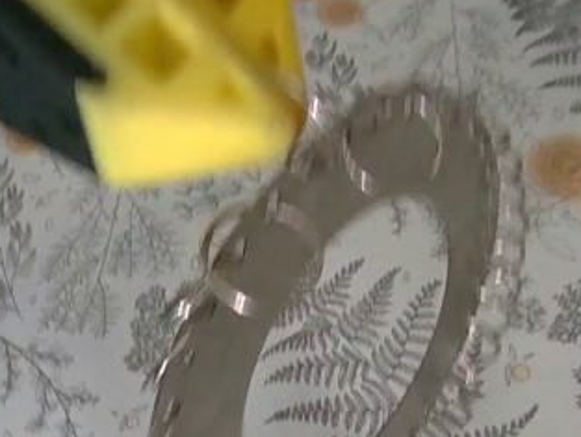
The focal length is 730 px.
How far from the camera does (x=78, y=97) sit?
0.395 feet

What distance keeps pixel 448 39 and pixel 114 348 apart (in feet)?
0.844

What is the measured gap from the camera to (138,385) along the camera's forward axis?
322mm

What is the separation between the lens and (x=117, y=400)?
318 mm

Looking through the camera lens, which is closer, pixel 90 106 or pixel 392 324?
pixel 90 106

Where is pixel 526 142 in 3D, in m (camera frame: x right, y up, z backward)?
(0.120, 0.038, -0.377)

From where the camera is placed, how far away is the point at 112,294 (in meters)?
0.355

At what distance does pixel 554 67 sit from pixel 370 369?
205 mm

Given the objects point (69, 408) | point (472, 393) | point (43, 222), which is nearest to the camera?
point (472, 393)

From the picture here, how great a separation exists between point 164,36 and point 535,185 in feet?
0.892

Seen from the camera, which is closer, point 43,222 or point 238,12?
point 238,12

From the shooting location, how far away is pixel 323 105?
0.412 meters

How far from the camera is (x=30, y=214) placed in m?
0.396

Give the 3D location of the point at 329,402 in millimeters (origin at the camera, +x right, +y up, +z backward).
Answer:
(17, -79, -304)

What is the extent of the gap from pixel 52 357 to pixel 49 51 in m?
0.250

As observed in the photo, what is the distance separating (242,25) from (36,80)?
37 millimetres

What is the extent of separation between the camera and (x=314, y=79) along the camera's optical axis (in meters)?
0.429

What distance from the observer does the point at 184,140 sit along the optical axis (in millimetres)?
131

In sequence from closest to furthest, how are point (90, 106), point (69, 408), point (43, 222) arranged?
point (90, 106) → point (69, 408) → point (43, 222)

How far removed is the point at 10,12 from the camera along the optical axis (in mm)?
117

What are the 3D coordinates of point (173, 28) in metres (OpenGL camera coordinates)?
(-0.020, 0.032, -0.128)

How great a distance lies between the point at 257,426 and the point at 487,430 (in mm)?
95

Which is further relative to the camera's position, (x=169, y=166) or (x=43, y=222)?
(x=43, y=222)
